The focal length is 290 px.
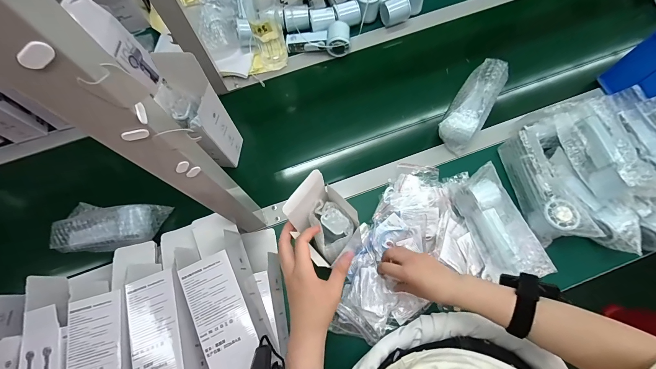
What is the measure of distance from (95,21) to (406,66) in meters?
1.950

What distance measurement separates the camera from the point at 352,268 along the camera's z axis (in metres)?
0.537

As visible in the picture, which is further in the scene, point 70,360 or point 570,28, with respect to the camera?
point 570,28

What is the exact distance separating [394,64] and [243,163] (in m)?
1.841

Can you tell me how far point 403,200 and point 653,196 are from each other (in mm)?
412

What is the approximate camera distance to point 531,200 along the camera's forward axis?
21.12 inches

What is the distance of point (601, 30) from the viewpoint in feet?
3.552

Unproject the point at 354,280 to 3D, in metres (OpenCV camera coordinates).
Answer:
(0.049, 0.172, 0.521)

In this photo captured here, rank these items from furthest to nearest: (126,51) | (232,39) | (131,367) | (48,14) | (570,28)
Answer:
(570,28) > (232,39) > (126,51) > (131,367) > (48,14)

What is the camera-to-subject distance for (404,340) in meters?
0.464

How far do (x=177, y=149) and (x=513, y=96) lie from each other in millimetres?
742

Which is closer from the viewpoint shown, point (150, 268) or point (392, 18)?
point (150, 268)

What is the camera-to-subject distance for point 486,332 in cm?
44.9

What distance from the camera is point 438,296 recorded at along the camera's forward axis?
41.9 cm

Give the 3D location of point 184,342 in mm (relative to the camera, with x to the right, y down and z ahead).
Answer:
(-192, 211, 387)

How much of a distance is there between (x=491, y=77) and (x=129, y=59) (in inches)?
28.23

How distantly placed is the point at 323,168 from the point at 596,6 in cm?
120.3

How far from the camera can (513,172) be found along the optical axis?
57.3cm

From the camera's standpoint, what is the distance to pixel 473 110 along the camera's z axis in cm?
57.2

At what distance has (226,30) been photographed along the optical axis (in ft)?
2.197

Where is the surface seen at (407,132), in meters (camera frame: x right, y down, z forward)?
(0.177, -0.115, 0.641)

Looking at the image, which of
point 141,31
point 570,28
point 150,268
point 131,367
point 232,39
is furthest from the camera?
point 570,28

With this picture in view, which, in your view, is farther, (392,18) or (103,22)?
(392,18)
